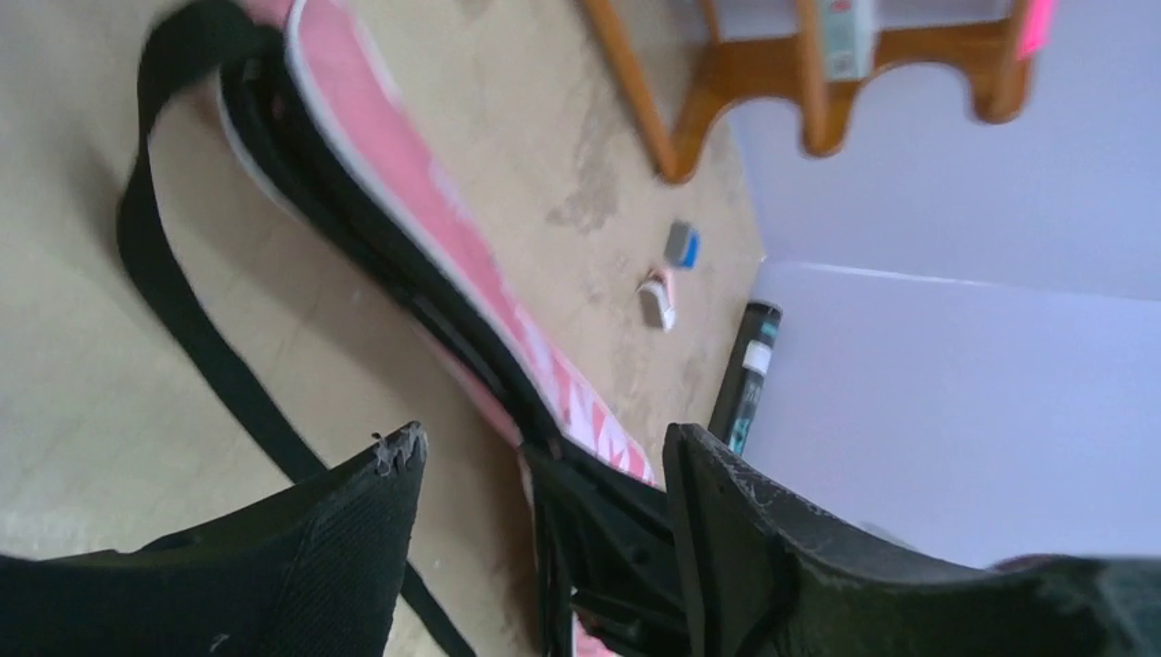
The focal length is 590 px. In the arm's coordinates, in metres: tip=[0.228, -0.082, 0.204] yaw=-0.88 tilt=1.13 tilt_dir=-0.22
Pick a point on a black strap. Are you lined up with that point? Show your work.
Black strap: at (223, 44)
Going straight down, the gripper lands at: (167, 334)
Gap right in the image ~ -0.002 m
Gap up in the image ~ 0.103 m
Image right, in the arm's axes = (cos(yaw), sin(yaw)) = (cos(-0.88), sin(-0.88)) = (0.637, -0.771)
Image up, in the arm's axes = (-sin(yaw), cos(yaw)) = (0.771, 0.637)
Move = gap right * image right + gap up * image up = -0.002 * (0.637, -0.771) + 0.103 * (0.771, 0.637) = (0.078, 0.067) m
New position = tip + move = (0.228, -0.082) + (0.078, 0.067) = (0.306, -0.015) m
Distance to move = sqrt(0.078**2 + 0.067**2) = 0.103 m
Lined up (within 0.02 m)? 0.103 >= 0.02, so no
